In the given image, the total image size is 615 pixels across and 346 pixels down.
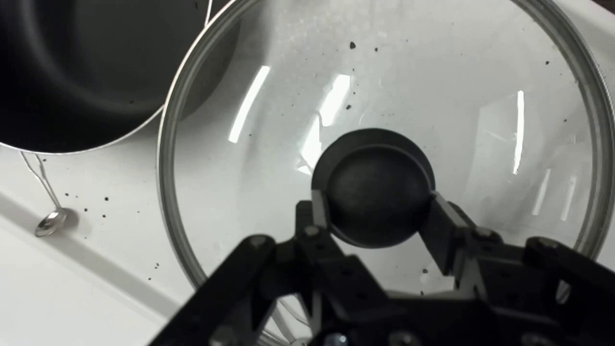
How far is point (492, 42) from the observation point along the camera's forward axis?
0.306m

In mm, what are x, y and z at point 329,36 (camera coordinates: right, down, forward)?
(20, -124, 318)

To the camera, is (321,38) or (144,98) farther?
(144,98)

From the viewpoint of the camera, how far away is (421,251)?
1.158ft

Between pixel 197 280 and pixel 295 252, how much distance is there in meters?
0.120

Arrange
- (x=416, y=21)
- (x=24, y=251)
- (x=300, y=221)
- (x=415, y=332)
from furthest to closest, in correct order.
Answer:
(x=24, y=251), (x=416, y=21), (x=300, y=221), (x=415, y=332)

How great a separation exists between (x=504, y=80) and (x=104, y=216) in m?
0.419

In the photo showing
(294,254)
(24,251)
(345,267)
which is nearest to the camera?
(345,267)

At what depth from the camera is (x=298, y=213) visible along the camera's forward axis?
0.150m

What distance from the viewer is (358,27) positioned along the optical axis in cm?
31.4

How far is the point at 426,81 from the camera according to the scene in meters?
0.317

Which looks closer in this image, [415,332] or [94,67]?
[415,332]

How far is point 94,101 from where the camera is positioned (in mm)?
353

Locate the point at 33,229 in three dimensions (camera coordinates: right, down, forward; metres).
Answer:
(-0.300, 0.061, 0.386)

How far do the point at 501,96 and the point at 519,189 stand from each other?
88mm

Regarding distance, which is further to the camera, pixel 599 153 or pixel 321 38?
pixel 321 38

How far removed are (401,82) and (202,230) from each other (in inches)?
9.80

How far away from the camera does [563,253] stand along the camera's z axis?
114 millimetres

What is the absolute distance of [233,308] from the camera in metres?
0.090

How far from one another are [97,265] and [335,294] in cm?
38.2

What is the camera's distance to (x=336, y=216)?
0.538ft

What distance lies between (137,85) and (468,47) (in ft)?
1.023

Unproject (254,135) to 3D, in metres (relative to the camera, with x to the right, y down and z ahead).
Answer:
(-0.052, -0.038, 0.344)
